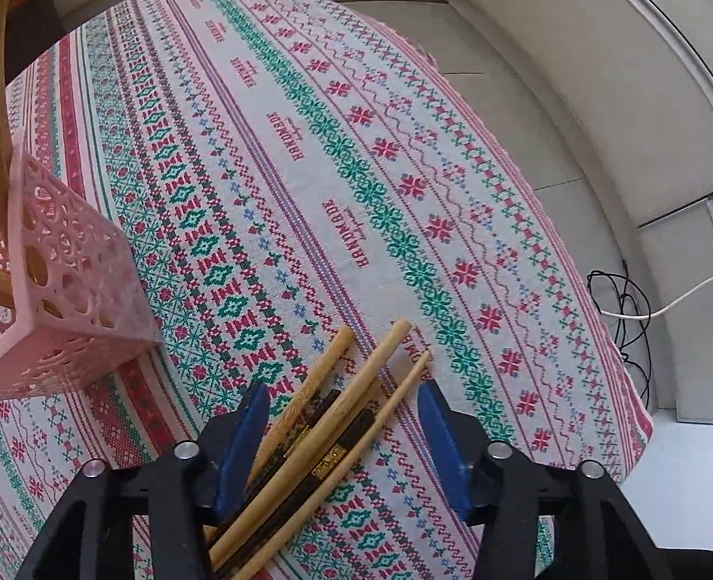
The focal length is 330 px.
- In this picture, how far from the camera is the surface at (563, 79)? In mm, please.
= 471
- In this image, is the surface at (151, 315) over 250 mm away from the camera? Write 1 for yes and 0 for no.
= 0
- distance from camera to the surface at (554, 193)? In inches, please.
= 21.4
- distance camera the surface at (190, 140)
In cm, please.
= 17.1
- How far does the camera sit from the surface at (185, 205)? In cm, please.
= 16.2
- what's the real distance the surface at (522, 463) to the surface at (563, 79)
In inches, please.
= 28.8
